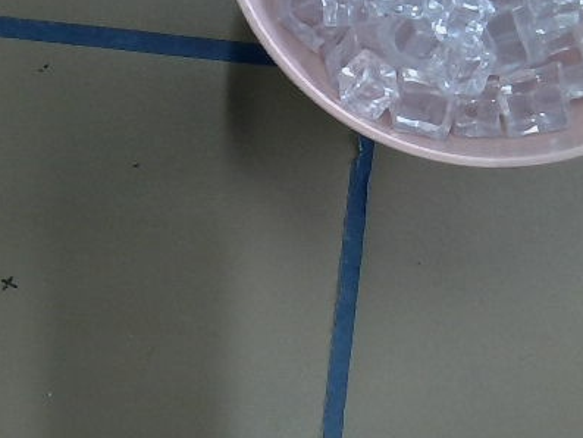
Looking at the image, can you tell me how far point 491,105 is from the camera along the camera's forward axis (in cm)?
27.5

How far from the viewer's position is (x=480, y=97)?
275 mm

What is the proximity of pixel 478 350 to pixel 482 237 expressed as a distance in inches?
2.23

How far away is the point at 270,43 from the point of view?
24.0 centimetres

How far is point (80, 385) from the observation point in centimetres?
34.3

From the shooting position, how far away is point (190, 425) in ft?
1.13

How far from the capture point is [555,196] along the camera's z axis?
13.13 inches

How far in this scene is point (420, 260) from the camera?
0.34m

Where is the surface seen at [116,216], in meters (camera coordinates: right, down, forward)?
(-0.086, -0.001, 0.338)

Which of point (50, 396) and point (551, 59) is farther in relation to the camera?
point (50, 396)

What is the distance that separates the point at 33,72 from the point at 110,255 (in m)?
0.10

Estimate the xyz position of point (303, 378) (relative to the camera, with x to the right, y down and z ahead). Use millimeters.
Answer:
(6, 80, 341)

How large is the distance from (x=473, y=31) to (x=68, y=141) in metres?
0.20

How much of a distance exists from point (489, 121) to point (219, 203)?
0.14 metres

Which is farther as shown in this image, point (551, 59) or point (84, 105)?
point (84, 105)

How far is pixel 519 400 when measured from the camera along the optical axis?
1.116ft

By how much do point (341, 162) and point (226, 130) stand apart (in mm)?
59

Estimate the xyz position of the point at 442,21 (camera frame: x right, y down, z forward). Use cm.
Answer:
(6.0, -7.9, 26.8)

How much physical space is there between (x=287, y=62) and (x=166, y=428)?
20.1cm

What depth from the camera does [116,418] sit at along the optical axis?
34.4 cm

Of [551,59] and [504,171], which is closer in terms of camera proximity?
[551,59]
